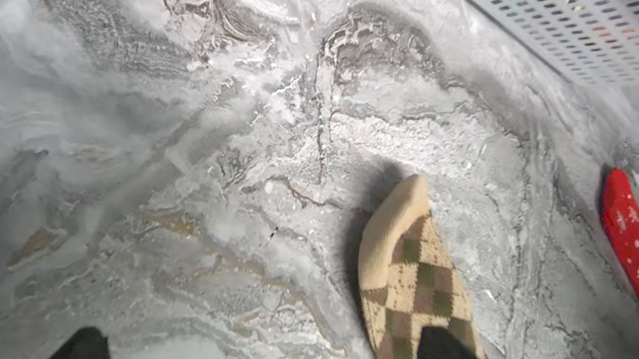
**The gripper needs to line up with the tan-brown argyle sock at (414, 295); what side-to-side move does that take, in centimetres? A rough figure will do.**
Right 8 centimetres.

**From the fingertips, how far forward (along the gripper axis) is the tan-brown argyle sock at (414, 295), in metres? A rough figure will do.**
0.09 metres.

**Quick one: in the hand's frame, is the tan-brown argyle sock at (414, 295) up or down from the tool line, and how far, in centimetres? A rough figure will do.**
Down 8 centimetres.

